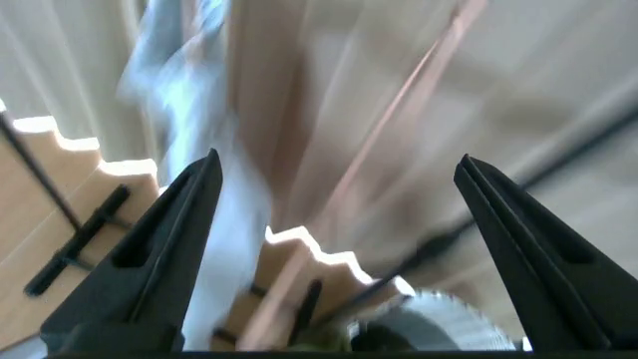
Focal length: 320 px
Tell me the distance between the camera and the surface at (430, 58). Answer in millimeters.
549 millimeters

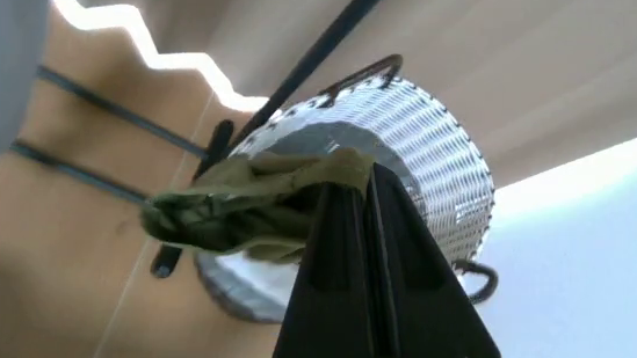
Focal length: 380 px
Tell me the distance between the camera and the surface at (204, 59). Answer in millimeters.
868 millimeters

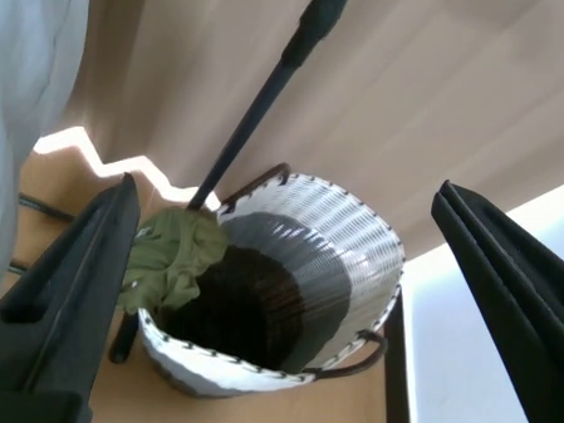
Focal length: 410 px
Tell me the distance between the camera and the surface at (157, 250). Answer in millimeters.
519 millimeters

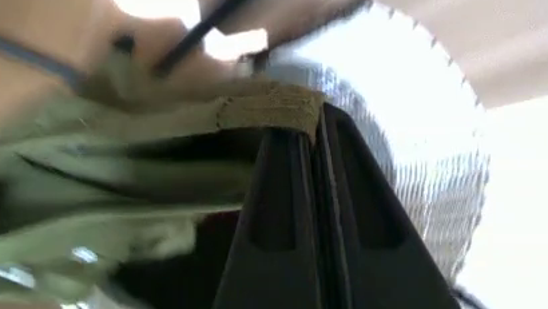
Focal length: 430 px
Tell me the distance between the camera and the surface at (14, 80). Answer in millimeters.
616 millimeters

